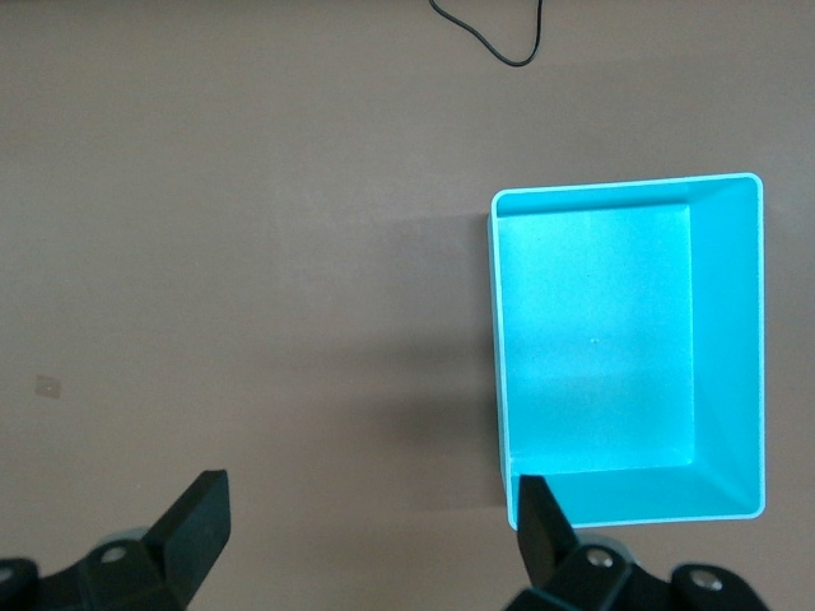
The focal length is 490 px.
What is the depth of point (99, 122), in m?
0.535
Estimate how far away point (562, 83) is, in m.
0.522
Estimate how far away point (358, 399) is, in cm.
55.6
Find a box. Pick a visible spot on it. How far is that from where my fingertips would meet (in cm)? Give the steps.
Where the fingertips would meet: pixel (378, 486), depth ≈ 16.4 cm
Box: pixel (726, 344), depth ≈ 48.5 cm
Forward = object depth - fingertip depth = 48.5 - 16.4 = 32.1 cm
Right of the fingertips ≈ 32.4 cm
Down from the fingertips ≈ -2.3 cm
Total distance = √(forward² + right² + down²) = √(32.1² + 32.4² + (-2.3)²) = 45.7 cm
